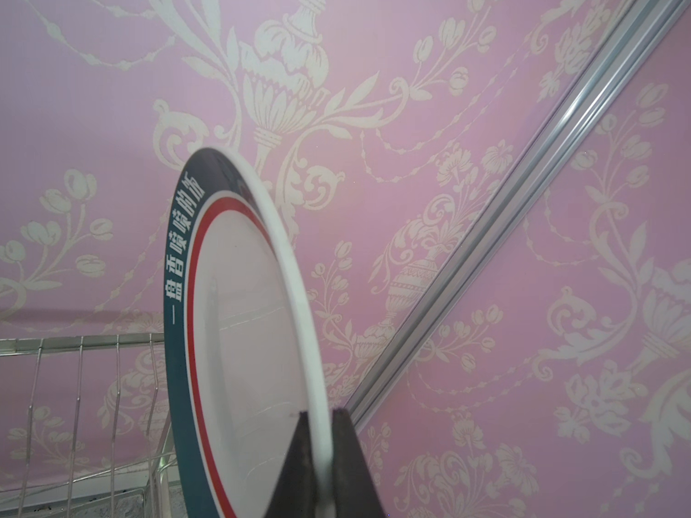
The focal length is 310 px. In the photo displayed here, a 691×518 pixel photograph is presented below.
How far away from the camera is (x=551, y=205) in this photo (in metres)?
0.408

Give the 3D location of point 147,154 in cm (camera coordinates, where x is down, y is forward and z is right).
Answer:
(-8.1, 23.8, -16.3)

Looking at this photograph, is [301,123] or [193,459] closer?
[193,459]

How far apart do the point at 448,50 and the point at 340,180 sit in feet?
0.495

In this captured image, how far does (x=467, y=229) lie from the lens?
1.482 feet

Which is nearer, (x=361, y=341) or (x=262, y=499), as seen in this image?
(x=262, y=499)

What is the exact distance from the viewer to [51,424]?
1.129 feet

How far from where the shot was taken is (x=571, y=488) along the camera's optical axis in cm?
35.4

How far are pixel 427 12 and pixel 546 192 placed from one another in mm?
264

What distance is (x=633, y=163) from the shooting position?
351mm

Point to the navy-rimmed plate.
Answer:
(242,339)

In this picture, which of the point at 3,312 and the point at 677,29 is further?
the point at 677,29

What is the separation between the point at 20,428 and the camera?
0.330 m

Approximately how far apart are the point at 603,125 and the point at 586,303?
192 mm

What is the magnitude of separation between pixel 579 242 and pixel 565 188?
0.065m

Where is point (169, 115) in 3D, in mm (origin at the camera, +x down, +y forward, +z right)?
(-106, 230, -139)

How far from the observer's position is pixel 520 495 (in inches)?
15.33

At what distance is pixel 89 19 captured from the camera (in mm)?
184
